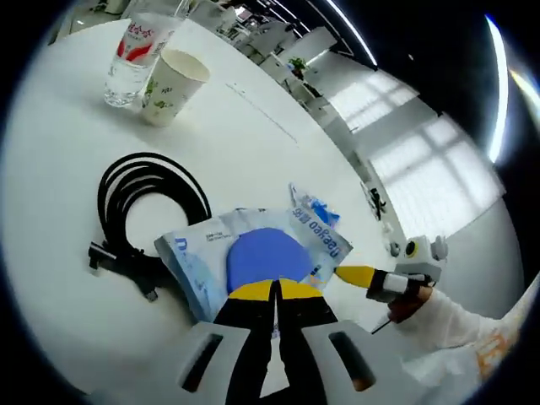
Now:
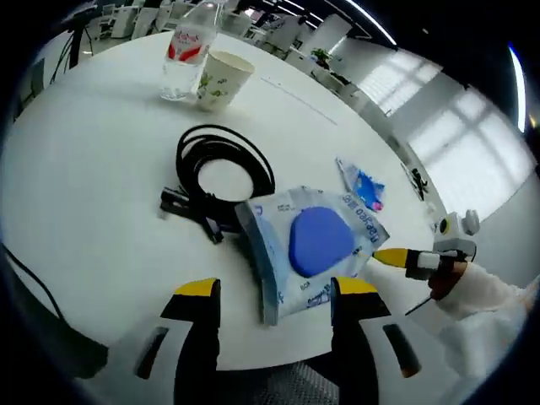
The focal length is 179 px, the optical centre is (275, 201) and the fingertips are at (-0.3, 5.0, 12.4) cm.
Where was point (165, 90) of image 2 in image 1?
[110, 94]
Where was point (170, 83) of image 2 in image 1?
[116, 86]
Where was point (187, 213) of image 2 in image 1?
[118, 269]
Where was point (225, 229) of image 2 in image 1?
[158, 285]
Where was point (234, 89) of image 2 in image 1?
[180, 100]
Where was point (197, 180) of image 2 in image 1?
[124, 228]
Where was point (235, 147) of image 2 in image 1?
[170, 178]
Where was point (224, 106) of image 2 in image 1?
[168, 119]
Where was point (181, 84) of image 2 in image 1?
[128, 88]
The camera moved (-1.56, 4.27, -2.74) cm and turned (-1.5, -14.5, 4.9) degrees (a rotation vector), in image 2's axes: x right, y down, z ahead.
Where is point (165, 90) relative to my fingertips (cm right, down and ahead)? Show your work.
In image 1: (110, 94)
Lens distortion: too large to triangulate
Depth by eye ~ 17.7 cm
Right of the camera ~ -15.3 cm
Down from the camera ~ -15.4 cm
From the fingertips = (right, down, depth) - fingertips = (-15.3, -15.4, 17.7) - (-0.3, 5.0, 12.4) = (-15.0, -20.4, 5.3) cm
Would closing now pinch that exact spot? no
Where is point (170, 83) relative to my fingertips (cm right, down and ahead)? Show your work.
In image 1: (116, 86)
Lens distortion: too large to triangulate
Depth by eye ~ 16.9 cm
Right of the camera ~ -14.0 cm
Down from the camera ~ -15.7 cm
From the fingertips = (right, down, depth) - fingertips = (-14.0, -15.7, 16.9) - (-0.3, 5.0, 12.4) = (-13.7, -20.7, 4.5) cm
Would closing now pinch that exact spot? no
